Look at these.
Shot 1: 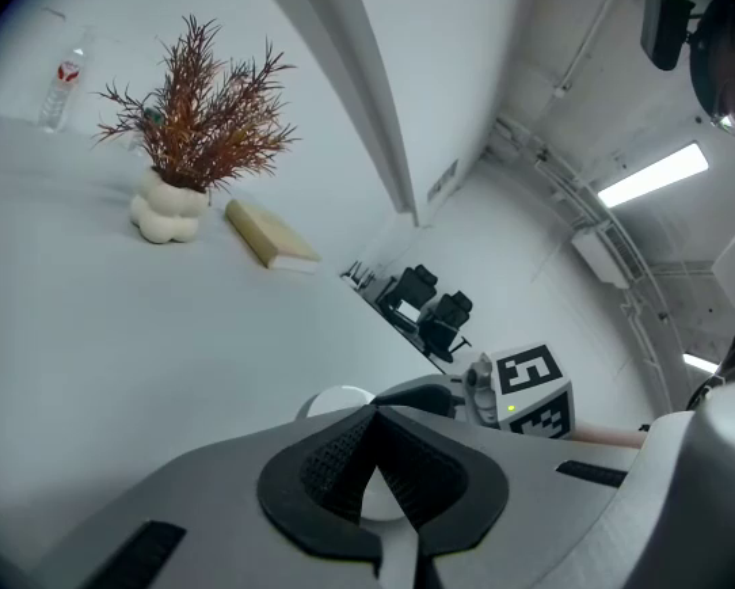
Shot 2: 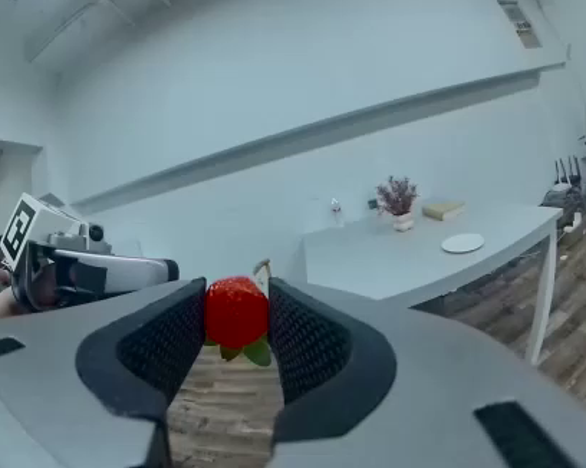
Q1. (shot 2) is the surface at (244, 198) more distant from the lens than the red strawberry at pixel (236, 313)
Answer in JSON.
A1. {"value": true}

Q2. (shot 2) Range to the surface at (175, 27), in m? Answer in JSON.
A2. {"value_m": 1.087}

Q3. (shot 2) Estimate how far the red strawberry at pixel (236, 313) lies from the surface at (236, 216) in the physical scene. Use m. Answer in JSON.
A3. {"value_m": 1.560}

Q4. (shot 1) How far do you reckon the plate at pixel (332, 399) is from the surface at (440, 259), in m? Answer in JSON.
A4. {"value_m": 2.958}

